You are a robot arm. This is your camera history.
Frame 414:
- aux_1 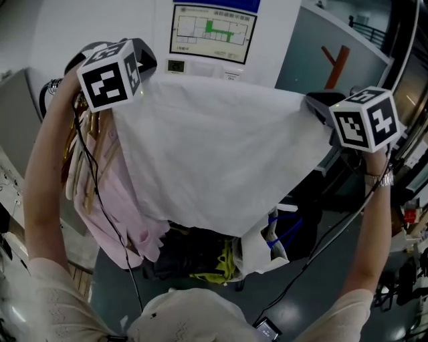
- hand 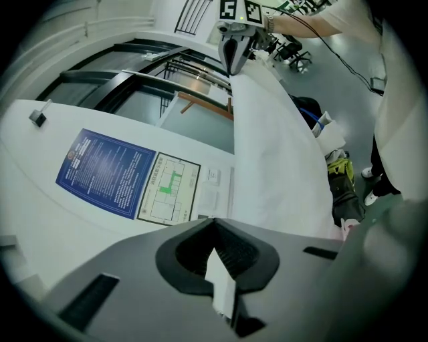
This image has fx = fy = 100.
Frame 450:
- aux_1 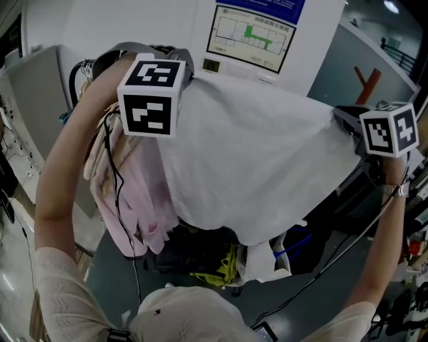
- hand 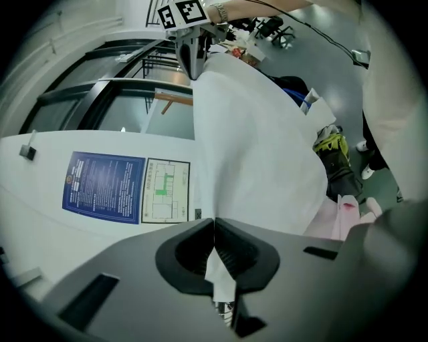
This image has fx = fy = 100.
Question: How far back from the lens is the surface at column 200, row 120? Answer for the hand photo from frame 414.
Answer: 115.1 centimetres

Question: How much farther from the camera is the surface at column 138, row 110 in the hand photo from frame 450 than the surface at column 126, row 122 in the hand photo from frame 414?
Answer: 53.4 centimetres

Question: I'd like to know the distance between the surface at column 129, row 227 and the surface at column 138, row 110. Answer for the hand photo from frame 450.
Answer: 123.1 centimetres

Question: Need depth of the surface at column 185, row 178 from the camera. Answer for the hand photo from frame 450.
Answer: 48.5 centimetres

